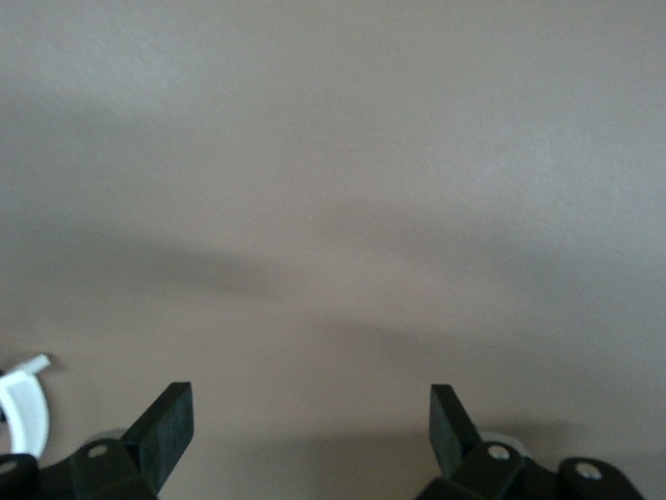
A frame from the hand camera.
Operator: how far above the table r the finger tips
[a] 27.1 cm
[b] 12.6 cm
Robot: [b] 12.6 cm
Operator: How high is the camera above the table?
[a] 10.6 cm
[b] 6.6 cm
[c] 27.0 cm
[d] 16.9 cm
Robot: [c] 27.0 cm
